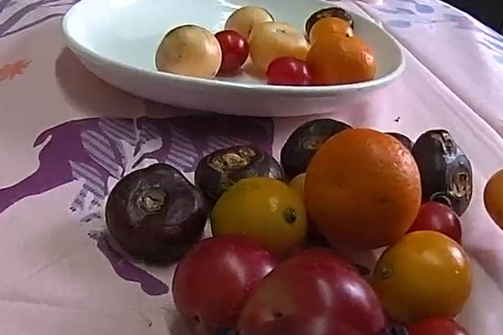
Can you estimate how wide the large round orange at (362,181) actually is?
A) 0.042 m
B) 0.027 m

A)

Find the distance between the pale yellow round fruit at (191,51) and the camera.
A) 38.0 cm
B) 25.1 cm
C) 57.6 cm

B)

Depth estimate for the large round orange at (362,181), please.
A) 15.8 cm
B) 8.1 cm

A)

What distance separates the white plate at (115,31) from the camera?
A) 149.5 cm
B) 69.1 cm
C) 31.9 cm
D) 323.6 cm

C)

